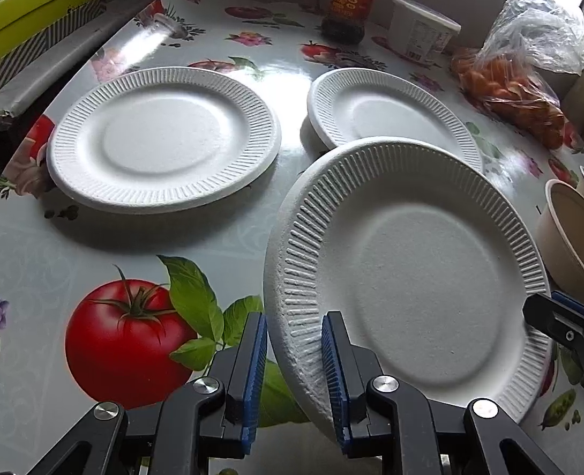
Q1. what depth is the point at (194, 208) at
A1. 19.1 cm

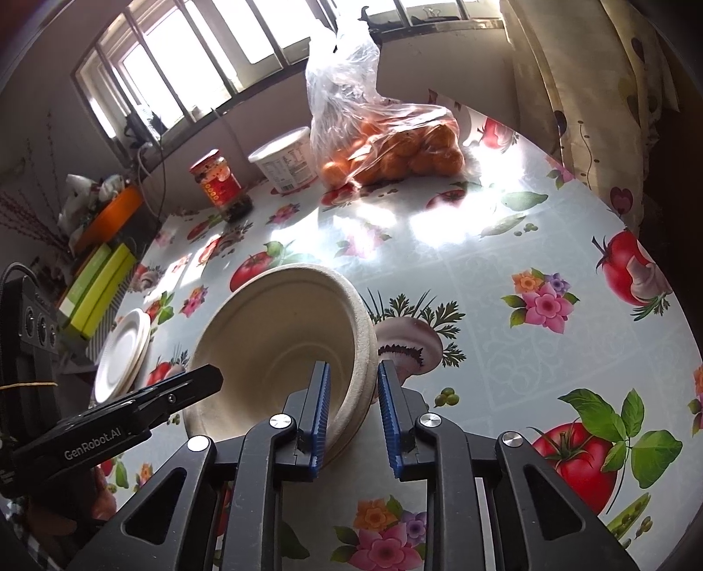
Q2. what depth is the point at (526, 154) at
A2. 24.2 cm

